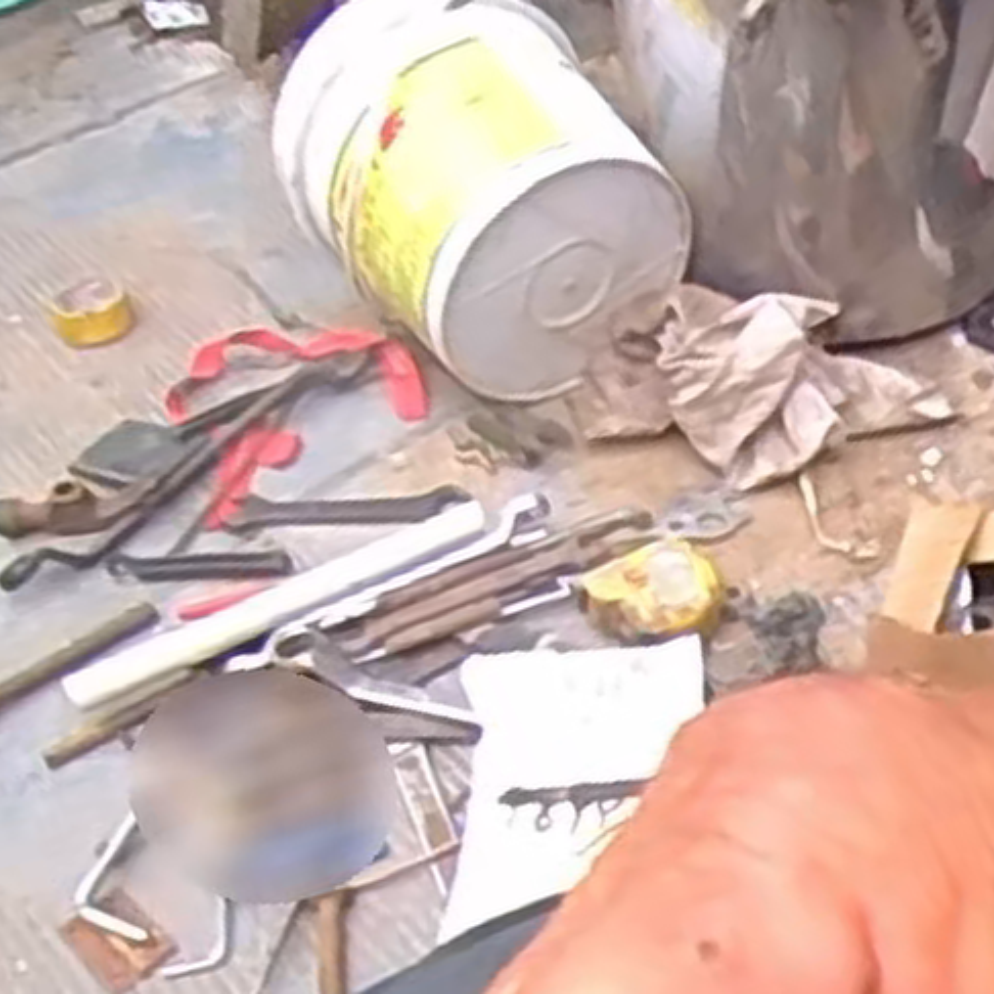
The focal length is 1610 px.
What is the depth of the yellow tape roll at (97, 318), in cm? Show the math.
Edges: (48, 313), (136, 313)
True size ≈ 5.9 cm
Size in the image = 136 - 48 = 88 px
Depth = focal length × true size / size in the image = 1610 × 5.9 / 88 = 107.9 cm
